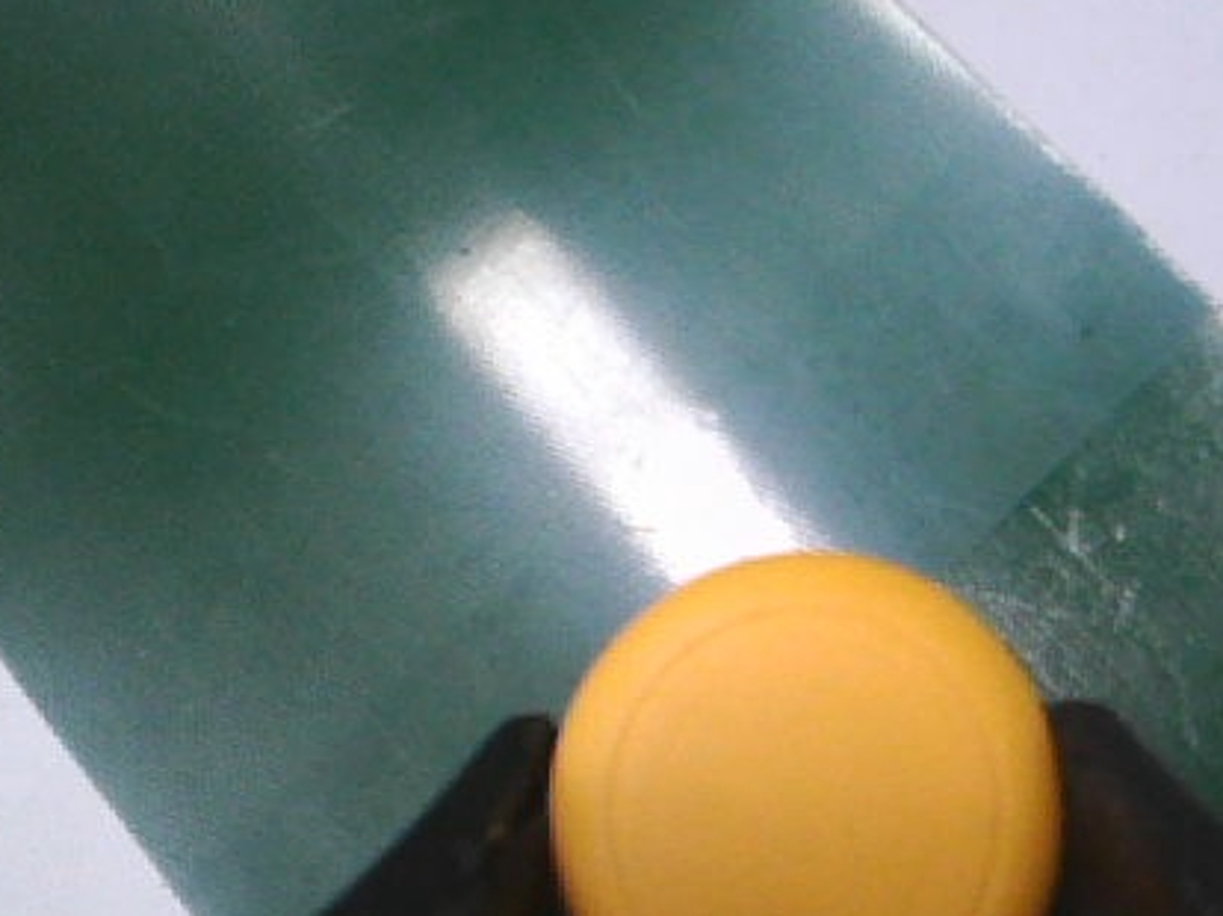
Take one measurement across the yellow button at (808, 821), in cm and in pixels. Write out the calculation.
Physical size ≈ 3.6 cm
Edge pixels: (553, 821), (1059, 821)
Size in pixels = 1059 - 553 = 506 px
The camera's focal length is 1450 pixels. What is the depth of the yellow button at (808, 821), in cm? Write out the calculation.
Depth = focal length · physical size / size in pixels = 1450 · 3.6 / 506 = 10.3 cm
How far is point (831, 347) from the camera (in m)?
0.195
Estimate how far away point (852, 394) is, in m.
0.193
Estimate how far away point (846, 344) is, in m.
0.195
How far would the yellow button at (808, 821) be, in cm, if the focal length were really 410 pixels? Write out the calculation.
Depth = focal length · physical size / size in pixels = 410 · 3.6 / 506 = 2.9 cm
